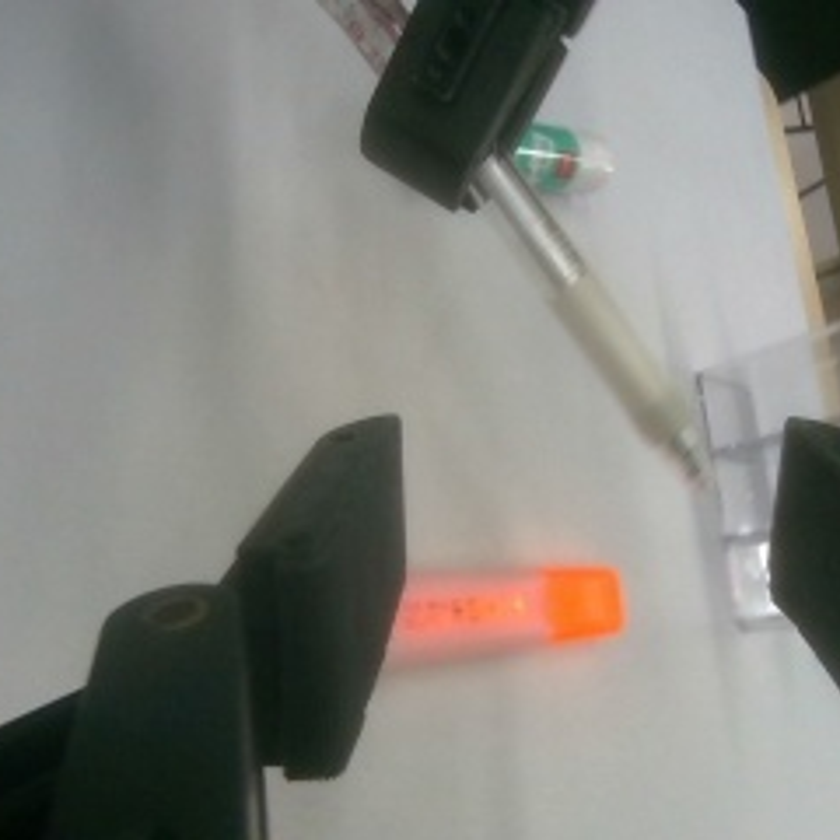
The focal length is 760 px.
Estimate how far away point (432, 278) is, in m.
0.256
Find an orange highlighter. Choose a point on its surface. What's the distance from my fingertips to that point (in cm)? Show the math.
Where the fingertips would meet: pixel (580, 465), depth ≈ 11.2 cm
Orange highlighter: pixel (477, 614), depth ≈ 21.4 cm
Forward = object depth - fingertip depth = 21.4 - 11.2 = 10.2 cm
Right of the fingertips ≈ -2.1 cm
Down from the fingertips ≈ 4.8 cm
Straight-line distance = sqrt(forward^2 + right^2 + down^2) = sqrt(10.2^2 + (-2.1)^2 + 4.8^2) = 11.5 cm
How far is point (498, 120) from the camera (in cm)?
14.3
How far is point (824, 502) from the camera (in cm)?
8.6
